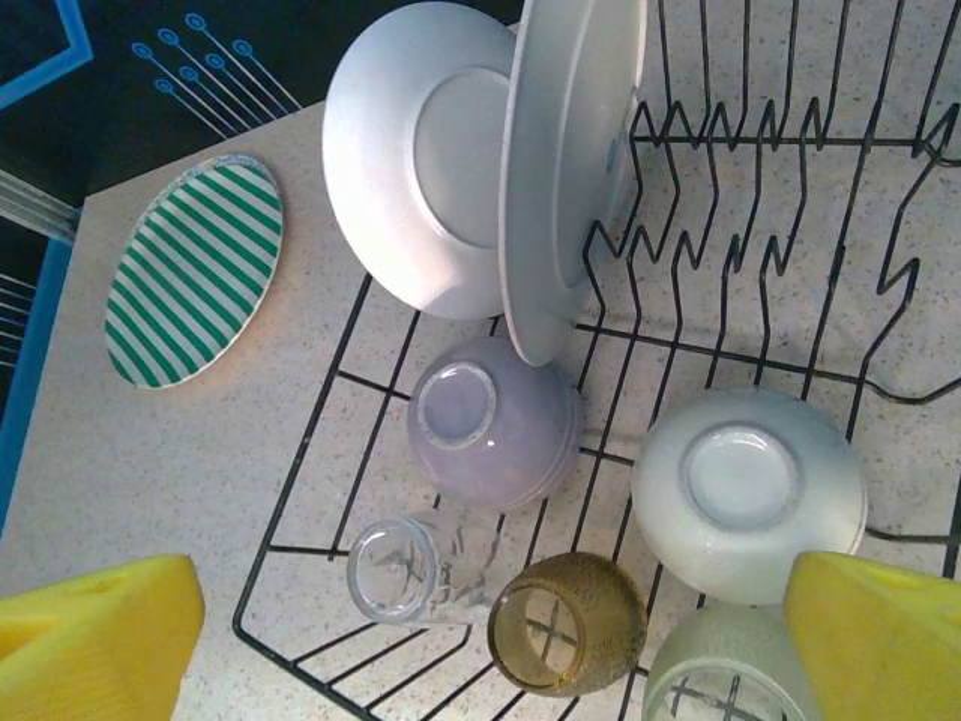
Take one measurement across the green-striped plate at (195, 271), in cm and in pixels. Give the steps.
Physical span ≈ 26.4 cm
Opposite edges: (148, 387), (243, 155)
Apparent span = sqrt((243 - 148)^2 + (387 - 155)^2) = 251 px
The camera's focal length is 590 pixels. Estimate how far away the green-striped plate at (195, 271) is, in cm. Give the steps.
Distance = focal length * physical span / apparent span = 590 * 26.4 / 251 = 62.1 cm
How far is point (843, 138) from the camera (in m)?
0.380
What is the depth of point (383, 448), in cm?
46.1
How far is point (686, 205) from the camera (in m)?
0.413
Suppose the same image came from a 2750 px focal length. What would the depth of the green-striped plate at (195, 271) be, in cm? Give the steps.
Distance = focal length * physical span / apparent span = 2750 * 26.4 / 251 = 289.2 cm
